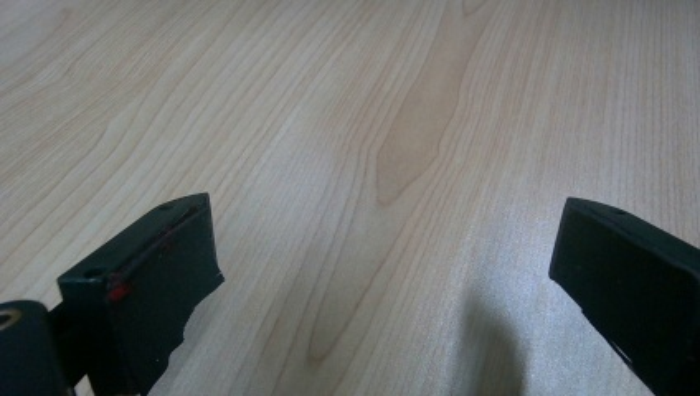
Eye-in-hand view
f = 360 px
The Euclidean distance from the surface at (x=276, y=258) to the surface at (x=50, y=205) measures 96 mm.
The straight-line distance between the surface at (x=332, y=83) and the surface at (x=468, y=228) is 93 mm.
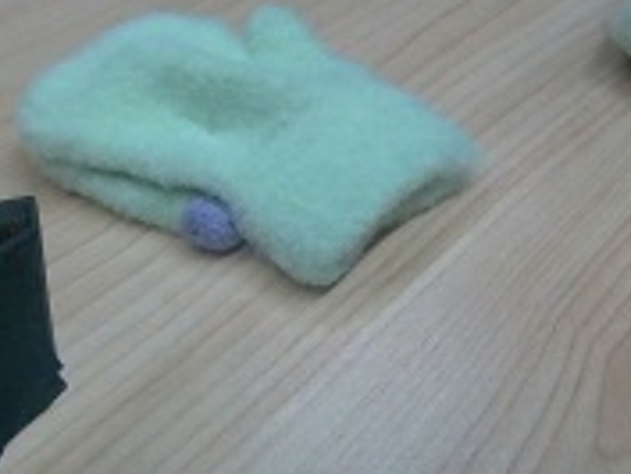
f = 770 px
The Euclidean distance from the surface at (x=319, y=19) to the surface at (x=450, y=219) measures 119 mm.
The straight-line distance between the surface at (x=597, y=347) and the surface at (x=483, y=122) is 86 mm.
